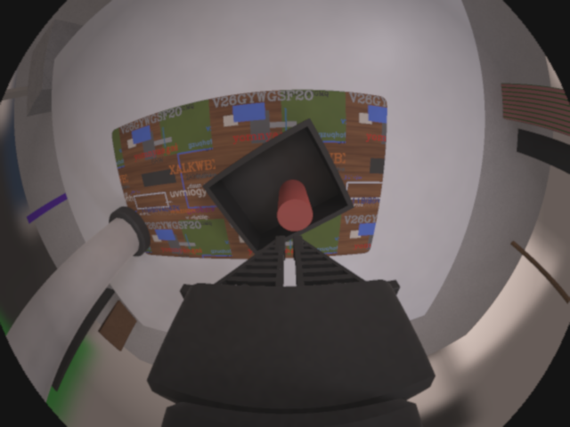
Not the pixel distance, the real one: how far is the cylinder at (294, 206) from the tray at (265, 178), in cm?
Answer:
~7 cm
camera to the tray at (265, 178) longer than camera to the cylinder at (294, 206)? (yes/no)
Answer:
yes
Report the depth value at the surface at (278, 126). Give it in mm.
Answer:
Around 193 mm.
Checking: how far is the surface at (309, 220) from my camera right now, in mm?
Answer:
About 168 mm from the camera.
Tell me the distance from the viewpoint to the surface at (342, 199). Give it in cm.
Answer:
Roughly 21 cm from the viewpoint.
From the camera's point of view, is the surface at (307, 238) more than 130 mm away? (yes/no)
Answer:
yes
